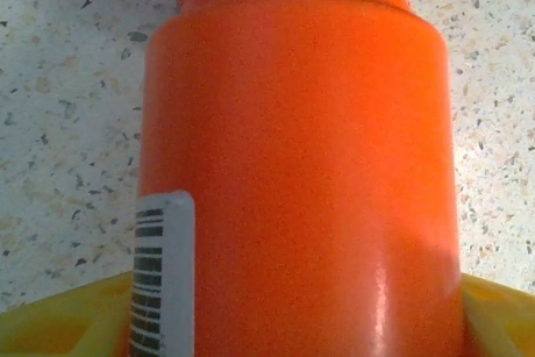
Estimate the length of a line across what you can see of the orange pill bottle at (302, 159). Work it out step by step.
Physical span: about 4.9 cm
Edges: (140, 167), (451, 153)
Span in pixels = sqrt((451 - 140)^2 + (167 - 153)^2) = 311 px
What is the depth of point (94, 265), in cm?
12.2
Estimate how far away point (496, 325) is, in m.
0.07
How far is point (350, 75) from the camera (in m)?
0.06
